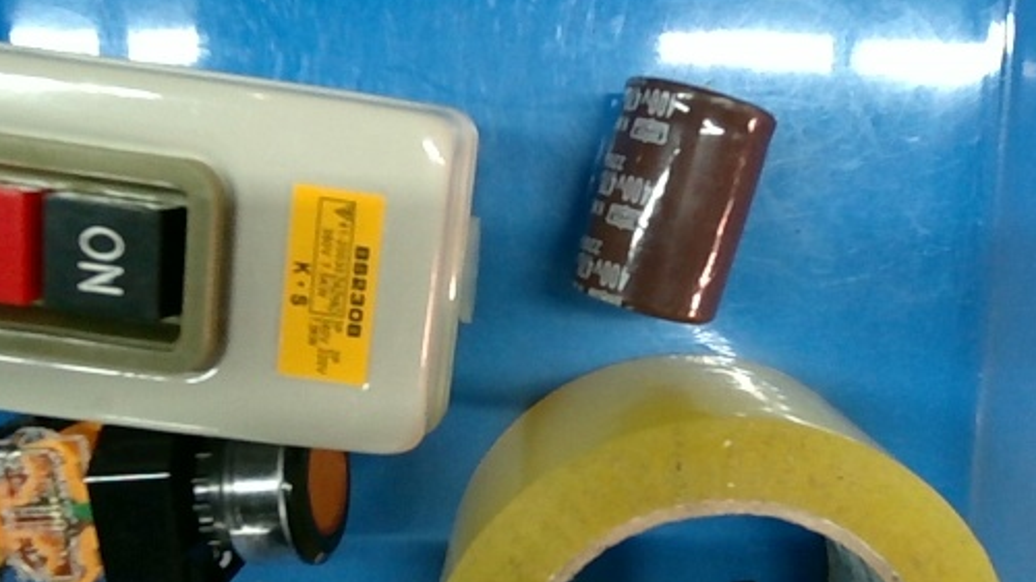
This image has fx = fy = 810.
Q1. Left or right: which way does the small dark cylinder travel to reach the blue tray located at (504,25) in this shot?
A1. Left

Q2. Does the small dark cylinder measure over 70 mm across?
A2. No

Q3. With respect to the small dark cylinder, does the tape appear down or up in the frame?
A3. Down

Q4. If someone slid the blue tray located at (504,25) over to the small dark cylinder, would it travel up or down in the frame?
A4. Down

